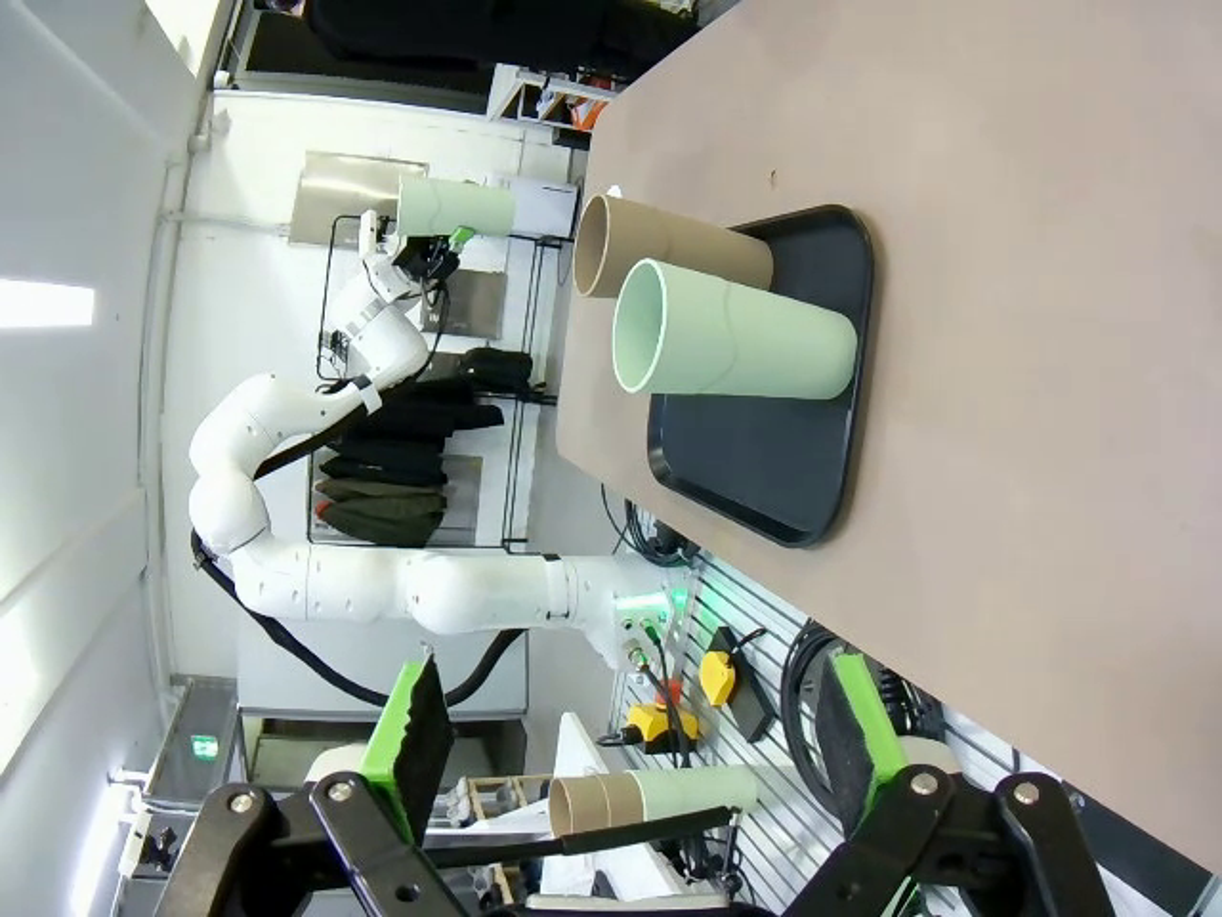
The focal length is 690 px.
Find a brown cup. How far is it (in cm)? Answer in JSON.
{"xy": [621, 230], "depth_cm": 50.7}
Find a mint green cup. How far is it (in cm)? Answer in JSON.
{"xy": [694, 333], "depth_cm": 41.0}
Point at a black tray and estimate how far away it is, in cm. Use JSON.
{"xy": [757, 459], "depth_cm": 59.4}
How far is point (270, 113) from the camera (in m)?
3.499
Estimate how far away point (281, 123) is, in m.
3.537
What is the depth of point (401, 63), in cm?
222.4
